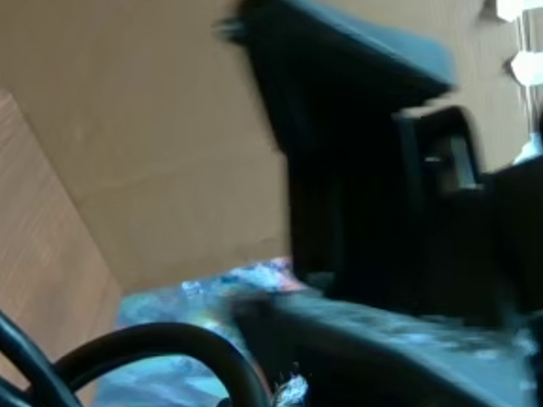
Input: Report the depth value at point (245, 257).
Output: I'd say 108.5 cm.
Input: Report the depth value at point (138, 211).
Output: I'd say 102.4 cm.
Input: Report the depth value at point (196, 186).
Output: I'd say 100.5 cm.
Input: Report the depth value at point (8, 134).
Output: I'd say 86.6 cm.
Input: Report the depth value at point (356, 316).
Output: I'd say 13.3 cm.
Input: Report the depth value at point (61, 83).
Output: I'd say 90.1 cm.
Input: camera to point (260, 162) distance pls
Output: About 98.6 cm from the camera.
